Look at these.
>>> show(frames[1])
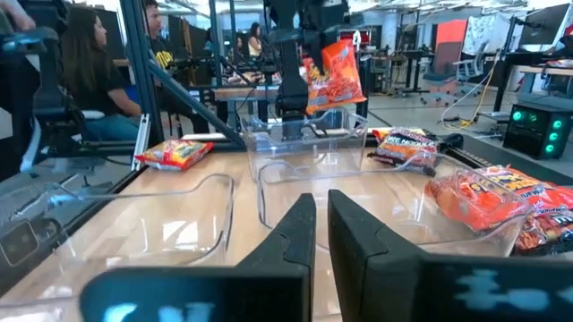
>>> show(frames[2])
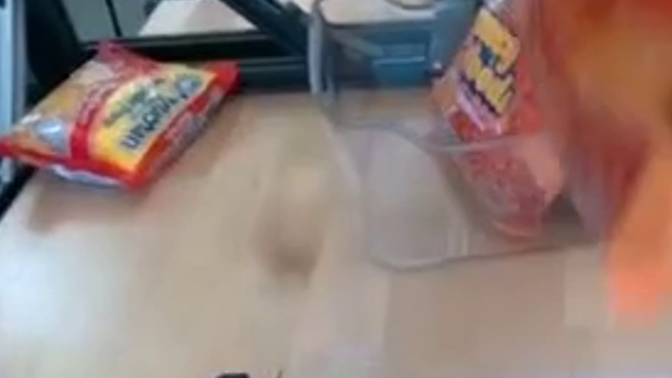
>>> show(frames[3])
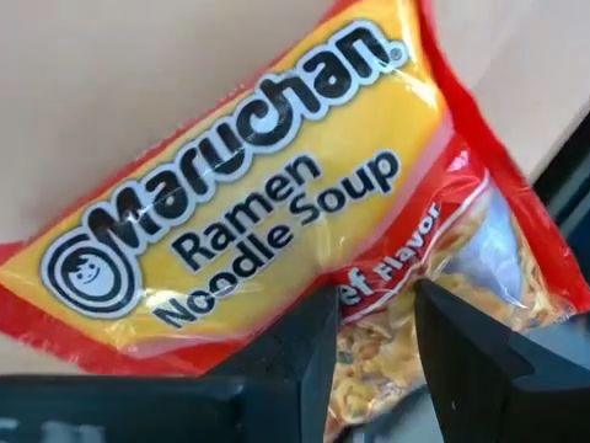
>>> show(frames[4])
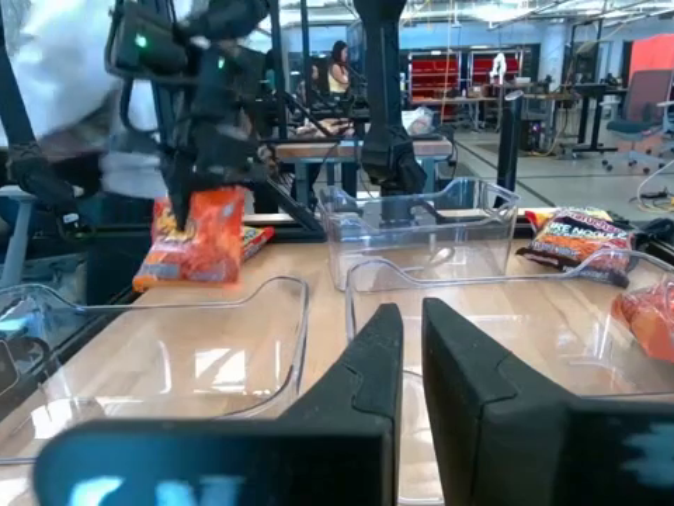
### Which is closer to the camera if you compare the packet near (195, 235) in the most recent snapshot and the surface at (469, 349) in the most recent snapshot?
the surface at (469, 349) in the most recent snapshot

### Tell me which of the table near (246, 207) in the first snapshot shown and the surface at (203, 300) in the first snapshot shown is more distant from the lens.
the table near (246, 207) in the first snapshot shown

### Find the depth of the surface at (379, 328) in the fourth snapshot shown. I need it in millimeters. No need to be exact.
approx. 90 mm

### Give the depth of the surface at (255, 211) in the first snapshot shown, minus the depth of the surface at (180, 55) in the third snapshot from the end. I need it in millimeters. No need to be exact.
-195 mm

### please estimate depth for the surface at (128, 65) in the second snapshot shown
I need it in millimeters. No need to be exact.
approx. 635 mm

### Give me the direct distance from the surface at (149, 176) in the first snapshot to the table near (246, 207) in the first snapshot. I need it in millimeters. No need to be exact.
approx. 277 mm

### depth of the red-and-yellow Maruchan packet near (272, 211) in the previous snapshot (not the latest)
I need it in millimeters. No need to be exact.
approx. 95 mm

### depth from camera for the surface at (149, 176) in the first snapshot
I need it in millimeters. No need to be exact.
approx. 636 mm

